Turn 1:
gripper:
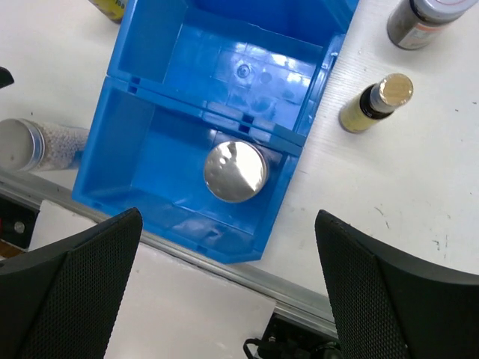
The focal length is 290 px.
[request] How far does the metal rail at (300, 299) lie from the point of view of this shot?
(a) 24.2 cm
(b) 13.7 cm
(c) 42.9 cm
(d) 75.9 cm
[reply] (c)
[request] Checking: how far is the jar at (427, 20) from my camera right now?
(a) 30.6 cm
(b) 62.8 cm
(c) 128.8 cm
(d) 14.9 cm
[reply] (a)
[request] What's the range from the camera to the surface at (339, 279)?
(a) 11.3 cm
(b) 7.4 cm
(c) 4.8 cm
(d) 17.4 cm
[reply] (a)
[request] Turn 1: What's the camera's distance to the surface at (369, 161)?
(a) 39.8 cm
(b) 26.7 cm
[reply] (a)
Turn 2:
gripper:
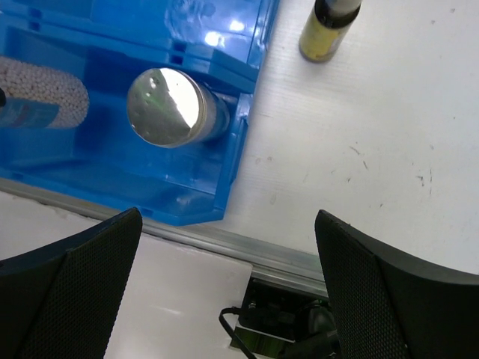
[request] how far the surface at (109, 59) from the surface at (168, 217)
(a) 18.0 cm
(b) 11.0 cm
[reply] (a)
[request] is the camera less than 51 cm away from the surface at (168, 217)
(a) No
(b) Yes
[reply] (b)
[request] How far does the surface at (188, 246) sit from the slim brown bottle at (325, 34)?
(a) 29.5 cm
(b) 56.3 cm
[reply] (a)
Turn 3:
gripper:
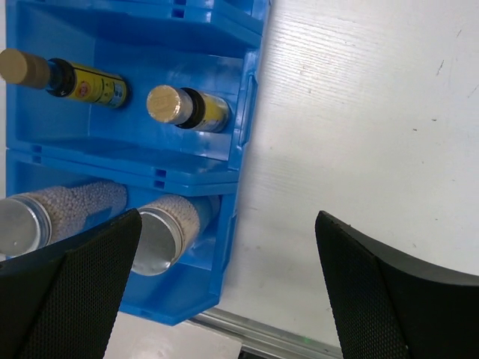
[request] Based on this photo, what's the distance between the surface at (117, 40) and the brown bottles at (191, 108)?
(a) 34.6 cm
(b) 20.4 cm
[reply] (b)
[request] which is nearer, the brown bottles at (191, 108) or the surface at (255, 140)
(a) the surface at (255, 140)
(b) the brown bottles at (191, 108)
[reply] (b)
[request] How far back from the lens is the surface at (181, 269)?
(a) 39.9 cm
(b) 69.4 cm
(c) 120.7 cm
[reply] (a)
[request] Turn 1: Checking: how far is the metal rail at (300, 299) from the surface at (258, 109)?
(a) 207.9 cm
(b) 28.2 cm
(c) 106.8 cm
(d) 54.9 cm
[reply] (b)
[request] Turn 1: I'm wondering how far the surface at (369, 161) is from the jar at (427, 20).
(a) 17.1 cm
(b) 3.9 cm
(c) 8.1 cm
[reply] (a)
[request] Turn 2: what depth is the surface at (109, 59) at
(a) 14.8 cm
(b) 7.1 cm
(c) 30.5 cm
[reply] (c)
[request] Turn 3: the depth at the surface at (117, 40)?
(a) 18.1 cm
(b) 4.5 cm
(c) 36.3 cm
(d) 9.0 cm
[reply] (c)
